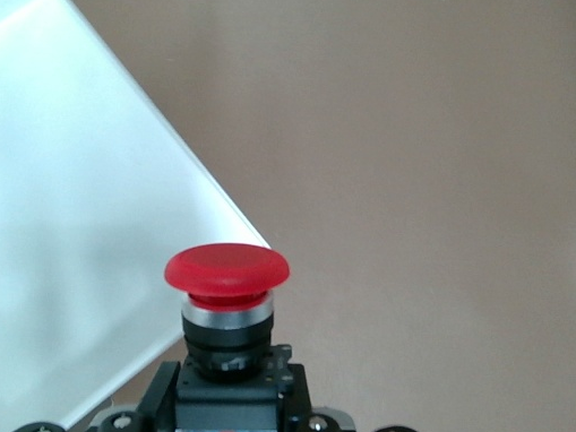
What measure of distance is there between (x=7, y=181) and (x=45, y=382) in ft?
0.455

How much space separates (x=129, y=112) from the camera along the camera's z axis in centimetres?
30.1

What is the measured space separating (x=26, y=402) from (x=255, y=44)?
390mm

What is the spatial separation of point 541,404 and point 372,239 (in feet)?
0.762

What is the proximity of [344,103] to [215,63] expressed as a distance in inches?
5.63

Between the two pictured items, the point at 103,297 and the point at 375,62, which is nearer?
the point at 103,297

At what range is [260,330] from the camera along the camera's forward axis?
13.4 cm

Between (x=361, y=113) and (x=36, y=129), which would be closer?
(x=36, y=129)

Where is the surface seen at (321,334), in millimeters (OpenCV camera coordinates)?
(33, 117, 431)

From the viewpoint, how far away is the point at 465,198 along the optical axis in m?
0.466

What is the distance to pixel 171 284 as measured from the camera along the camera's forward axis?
135mm

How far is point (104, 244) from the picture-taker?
28.6 centimetres

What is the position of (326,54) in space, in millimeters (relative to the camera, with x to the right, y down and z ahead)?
(41, -173, 478)

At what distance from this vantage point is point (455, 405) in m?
0.431

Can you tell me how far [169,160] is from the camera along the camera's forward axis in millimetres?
298

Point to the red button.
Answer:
(226, 297)

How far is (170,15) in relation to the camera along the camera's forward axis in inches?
18.51

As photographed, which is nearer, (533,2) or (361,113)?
(361,113)
